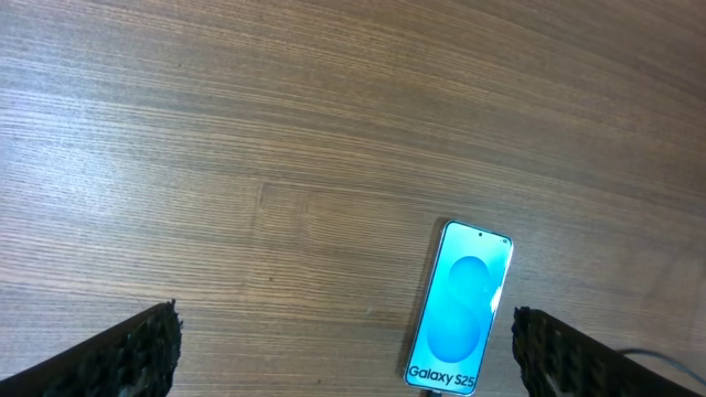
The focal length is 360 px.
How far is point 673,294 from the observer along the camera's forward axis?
1.265 feet

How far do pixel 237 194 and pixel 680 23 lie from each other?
19.56 inches

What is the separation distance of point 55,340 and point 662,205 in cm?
56.5

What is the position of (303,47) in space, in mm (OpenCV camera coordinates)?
(-41, -123, 289)

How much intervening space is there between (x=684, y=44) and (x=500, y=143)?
26.2 cm

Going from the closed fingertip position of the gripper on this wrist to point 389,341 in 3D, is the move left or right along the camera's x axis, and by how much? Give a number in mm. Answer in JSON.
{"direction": "right", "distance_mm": 32}

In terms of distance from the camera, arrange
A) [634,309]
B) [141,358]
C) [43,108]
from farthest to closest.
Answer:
[634,309] > [43,108] > [141,358]

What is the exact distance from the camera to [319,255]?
29.2 centimetres

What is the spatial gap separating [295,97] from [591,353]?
0.262 meters

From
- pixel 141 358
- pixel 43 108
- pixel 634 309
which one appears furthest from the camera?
pixel 634 309

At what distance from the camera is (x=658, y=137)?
38.1cm

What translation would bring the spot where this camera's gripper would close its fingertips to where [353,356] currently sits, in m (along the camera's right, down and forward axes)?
(0.001, 0.098, 0.203)

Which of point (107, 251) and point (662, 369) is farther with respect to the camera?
point (662, 369)

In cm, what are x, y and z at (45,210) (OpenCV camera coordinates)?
(-21.4, 0.7, 24.5)

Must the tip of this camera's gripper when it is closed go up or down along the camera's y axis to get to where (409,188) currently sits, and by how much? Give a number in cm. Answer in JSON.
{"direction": "up", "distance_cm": 4.4}

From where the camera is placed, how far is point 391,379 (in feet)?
1.006

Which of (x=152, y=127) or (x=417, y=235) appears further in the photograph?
(x=417, y=235)

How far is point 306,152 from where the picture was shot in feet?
0.950

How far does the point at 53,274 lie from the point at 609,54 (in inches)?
20.76

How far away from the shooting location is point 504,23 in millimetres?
334

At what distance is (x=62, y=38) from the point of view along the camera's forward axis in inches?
9.78

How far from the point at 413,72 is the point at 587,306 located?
0.289 meters

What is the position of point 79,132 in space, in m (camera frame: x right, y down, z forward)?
(-0.194, -0.047, 0.250)

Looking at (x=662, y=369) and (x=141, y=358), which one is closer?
(x=141, y=358)

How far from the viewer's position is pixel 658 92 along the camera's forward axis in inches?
14.99

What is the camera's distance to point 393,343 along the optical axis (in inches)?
12.08

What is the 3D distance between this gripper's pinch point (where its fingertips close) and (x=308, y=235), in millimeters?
198
